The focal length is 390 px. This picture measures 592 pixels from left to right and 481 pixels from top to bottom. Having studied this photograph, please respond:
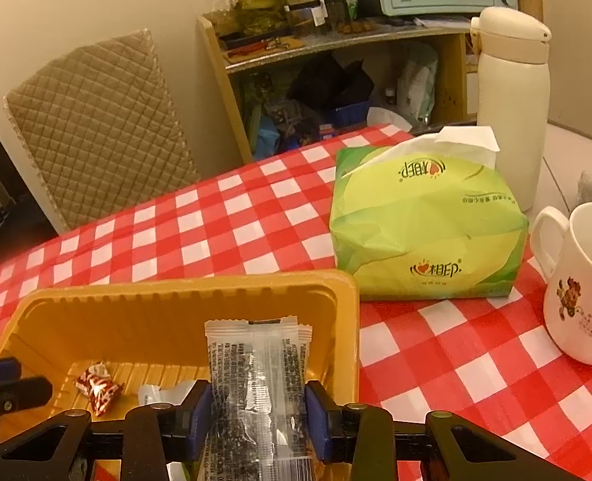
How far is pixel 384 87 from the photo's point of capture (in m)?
1.178

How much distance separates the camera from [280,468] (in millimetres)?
110

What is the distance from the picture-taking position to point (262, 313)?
23.4cm

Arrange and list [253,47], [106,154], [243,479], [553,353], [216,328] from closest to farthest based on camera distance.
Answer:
[243,479] → [216,328] → [553,353] → [253,47] → [106,154]

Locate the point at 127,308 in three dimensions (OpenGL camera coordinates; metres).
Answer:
(-0.118, -0.046, -0.251)

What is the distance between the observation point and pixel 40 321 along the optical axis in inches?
10.43

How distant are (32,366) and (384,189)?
30.0cm

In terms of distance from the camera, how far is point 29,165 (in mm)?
1053

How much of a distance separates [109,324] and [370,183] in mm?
214

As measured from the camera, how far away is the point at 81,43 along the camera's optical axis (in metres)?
0.909

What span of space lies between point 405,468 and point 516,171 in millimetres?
267

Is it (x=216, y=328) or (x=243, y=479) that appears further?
(x=216, y=328)

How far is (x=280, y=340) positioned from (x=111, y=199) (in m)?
1.004

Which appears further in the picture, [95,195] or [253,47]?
[95,195]

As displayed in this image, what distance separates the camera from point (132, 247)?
39.6 cm

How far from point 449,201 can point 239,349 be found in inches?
6.39

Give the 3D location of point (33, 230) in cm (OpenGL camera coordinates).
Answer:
(-173.7, 12.6, -216.3)

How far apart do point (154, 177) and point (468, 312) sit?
936mm

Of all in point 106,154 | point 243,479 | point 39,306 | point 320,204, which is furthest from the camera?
point 106,154

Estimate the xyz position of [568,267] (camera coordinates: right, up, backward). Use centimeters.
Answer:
(16.7, -1.0, -19.4)

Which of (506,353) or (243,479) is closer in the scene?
(243,479)

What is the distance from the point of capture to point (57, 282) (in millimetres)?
382

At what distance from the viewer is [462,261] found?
0.771 feet
